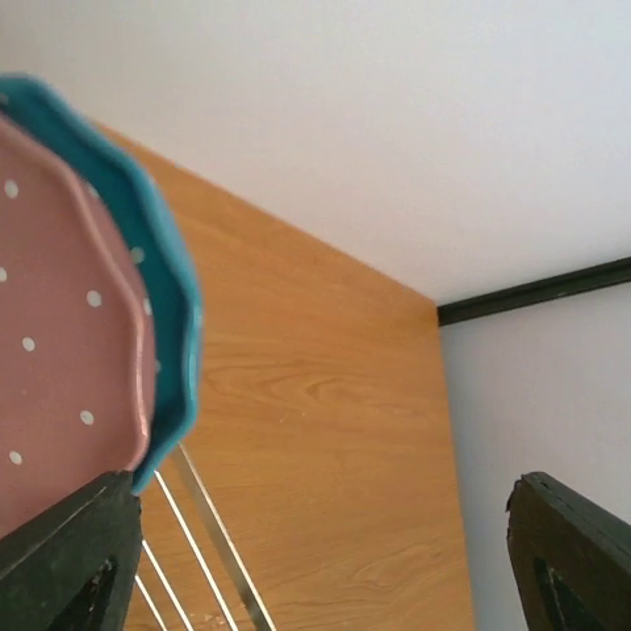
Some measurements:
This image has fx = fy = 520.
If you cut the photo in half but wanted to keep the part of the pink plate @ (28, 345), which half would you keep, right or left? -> Left.
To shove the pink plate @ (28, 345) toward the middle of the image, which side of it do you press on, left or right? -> Left.
